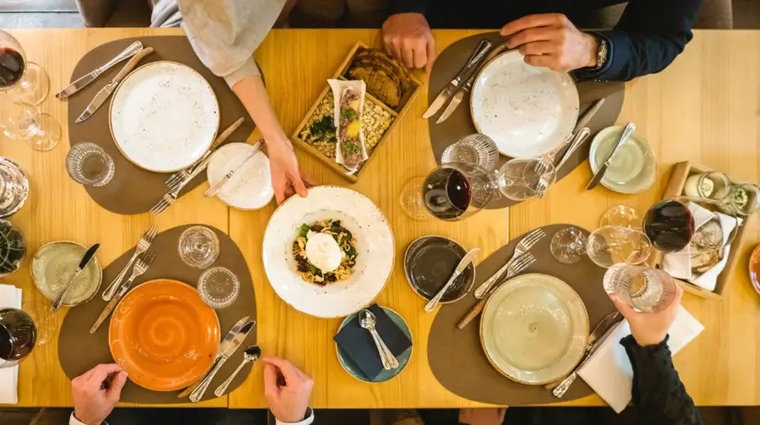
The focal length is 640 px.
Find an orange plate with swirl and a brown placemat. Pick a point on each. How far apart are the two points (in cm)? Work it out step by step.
Orange plate with swirl: at (163, 335), depth: about 142.9 cm
Brown placemat: at (171, 268), depth: about 142.7 cm
Gap in the image plane: about 15.1 cm
Depth gap = 142.9 - 142.7 = 0.2 cm
Total distance = sqrt(gap in the image plane^2 + depth gap^2) = sqrt(15.1^2 + 0.2^2) = 15.1 cm
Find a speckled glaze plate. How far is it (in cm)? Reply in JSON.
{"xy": [365, 248], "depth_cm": 138.6}
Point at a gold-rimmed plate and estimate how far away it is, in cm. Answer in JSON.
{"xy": [534, 329], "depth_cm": 144.0}
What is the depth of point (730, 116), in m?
1.496
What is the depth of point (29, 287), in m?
1.420
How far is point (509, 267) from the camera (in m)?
1.441
